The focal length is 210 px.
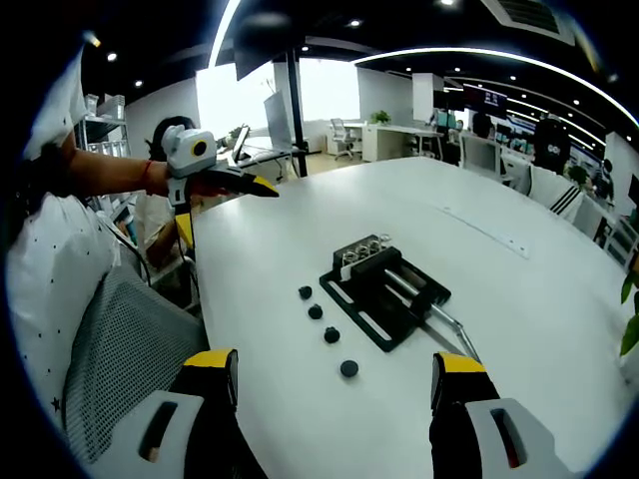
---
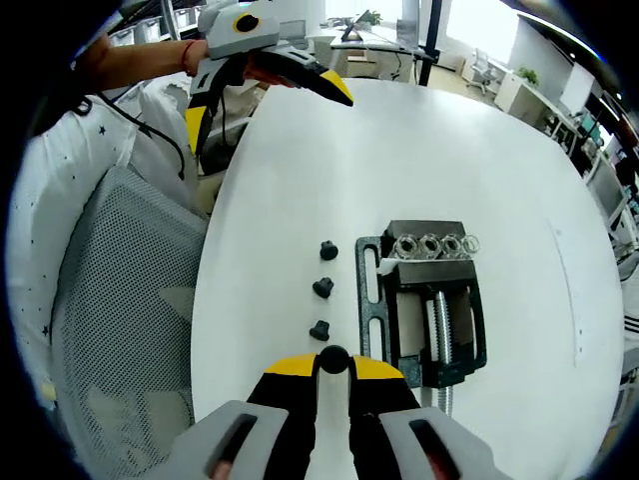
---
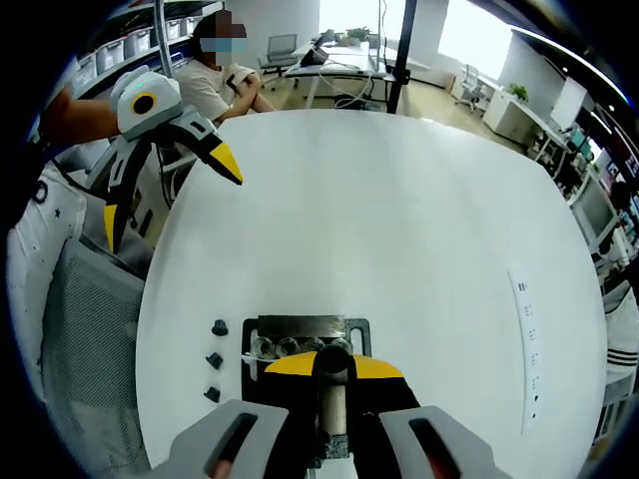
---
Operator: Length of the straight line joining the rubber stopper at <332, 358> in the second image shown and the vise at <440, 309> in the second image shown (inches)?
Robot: Approximately 4.2 in.
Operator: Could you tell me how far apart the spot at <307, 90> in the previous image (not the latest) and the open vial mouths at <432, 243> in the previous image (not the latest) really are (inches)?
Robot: Approximately 18.1 in.
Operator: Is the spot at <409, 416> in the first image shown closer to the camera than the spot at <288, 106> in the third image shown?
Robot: Yes.
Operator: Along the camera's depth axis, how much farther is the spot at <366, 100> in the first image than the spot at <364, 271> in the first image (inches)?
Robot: Approximately 157.1 in.
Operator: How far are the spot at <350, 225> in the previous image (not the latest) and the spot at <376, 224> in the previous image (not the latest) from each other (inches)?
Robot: Approximately 1.2 in.
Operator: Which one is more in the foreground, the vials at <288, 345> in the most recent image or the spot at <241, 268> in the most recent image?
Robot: The vials at <288, 345> in the most recent image.
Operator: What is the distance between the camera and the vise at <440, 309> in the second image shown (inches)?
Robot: Approximately 6.3 in.
